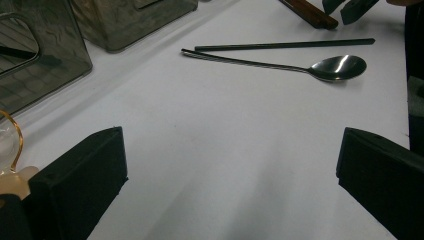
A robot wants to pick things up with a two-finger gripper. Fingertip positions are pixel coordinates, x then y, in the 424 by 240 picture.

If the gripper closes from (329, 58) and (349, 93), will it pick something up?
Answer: Yes

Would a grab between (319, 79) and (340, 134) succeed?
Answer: No

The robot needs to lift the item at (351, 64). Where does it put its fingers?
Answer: [[312, 58], [358, 92]]

